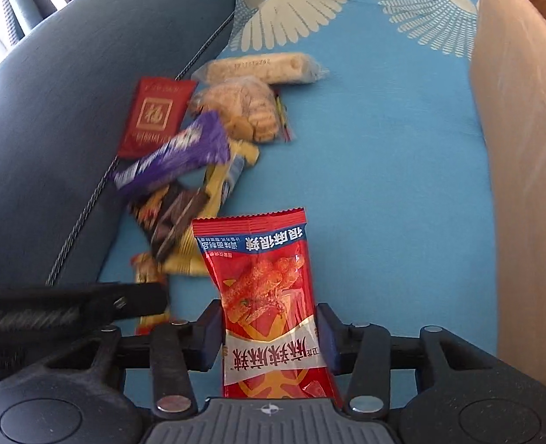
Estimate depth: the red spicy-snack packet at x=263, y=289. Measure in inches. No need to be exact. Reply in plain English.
The red spicy-snack packet at x=263, y=289 is at a depth of 6 in.
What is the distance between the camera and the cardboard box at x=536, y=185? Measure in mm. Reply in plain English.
The cardboard box at x=536, y=185 sits 119 mm from the camera.
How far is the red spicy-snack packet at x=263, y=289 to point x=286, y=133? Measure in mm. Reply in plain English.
distance from the red spicy-snack packet at x=263, y=289 to point x=286, y=133 is roughly 165 mm
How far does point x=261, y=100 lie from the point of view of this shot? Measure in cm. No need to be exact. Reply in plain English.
The depth of point x=261, y=100 is 27 cm.
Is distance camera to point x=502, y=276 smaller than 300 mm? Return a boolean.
true
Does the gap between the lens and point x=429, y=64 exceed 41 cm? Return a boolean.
false
